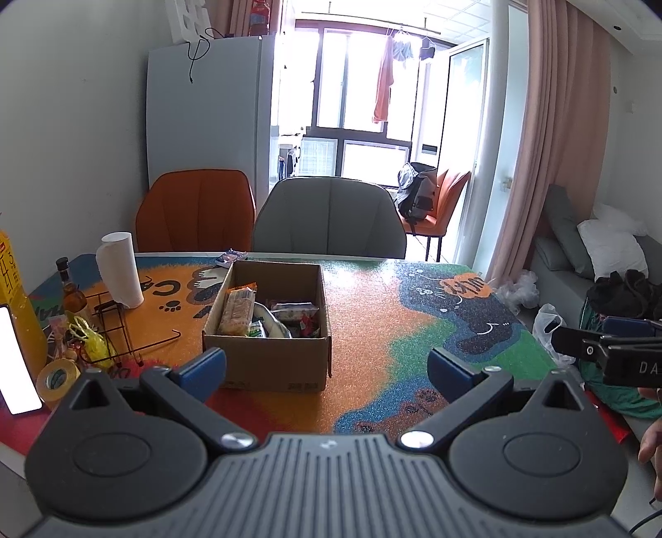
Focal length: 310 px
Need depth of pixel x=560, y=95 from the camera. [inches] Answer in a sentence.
In this image, the depth of pixel x=560, y=95 is roughly 52.4 inches.
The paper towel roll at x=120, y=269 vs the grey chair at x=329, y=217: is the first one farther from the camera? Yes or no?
No.
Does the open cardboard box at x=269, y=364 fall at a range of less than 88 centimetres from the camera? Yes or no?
Yes.
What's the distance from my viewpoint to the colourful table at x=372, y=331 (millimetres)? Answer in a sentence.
The colourful table at x=372, y=331 lies at roughly 533 millimetres from the camera.
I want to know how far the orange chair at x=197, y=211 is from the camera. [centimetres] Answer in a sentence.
The depth of the orange chair at x=197, y=211 is 103.5 centimetres.
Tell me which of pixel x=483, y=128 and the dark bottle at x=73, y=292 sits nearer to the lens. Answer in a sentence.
Between pixel x=483, y=128 and the dark bottle at x=73, y=292, the one that comes first in depth is the dark bottle at x=73, y=292.
